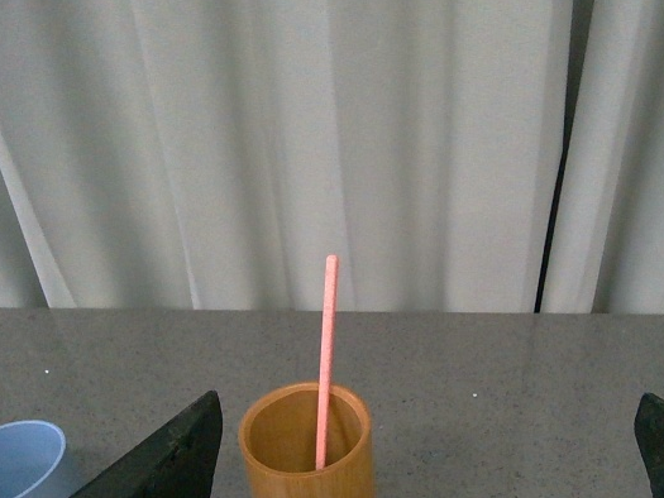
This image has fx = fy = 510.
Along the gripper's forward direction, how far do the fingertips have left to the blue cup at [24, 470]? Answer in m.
0.165 m in the pointing direction.

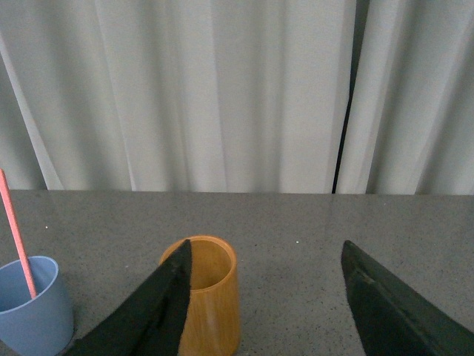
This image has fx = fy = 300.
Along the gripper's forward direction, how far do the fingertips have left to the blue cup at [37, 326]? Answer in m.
0.112 m in the pointing direction.

